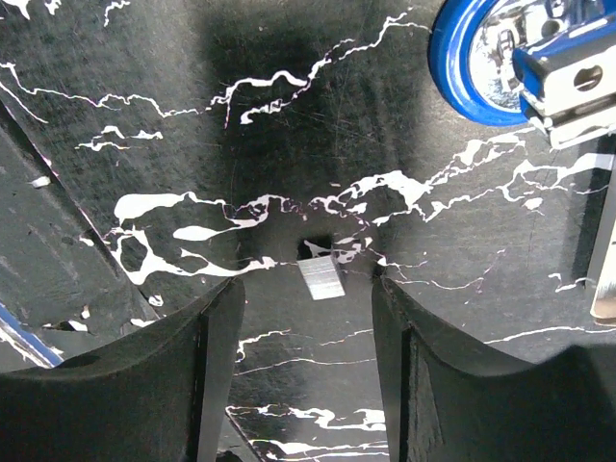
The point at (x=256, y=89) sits 11.2 centimeters from the camera.
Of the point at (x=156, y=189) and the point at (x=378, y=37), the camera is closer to the point at (x=378, y=37).
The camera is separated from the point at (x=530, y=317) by 15.7 centimeters.
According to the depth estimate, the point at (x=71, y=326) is 18.7 centimeters from the camera.
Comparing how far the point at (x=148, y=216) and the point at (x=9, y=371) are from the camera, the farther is the point at (x=9, y=371).
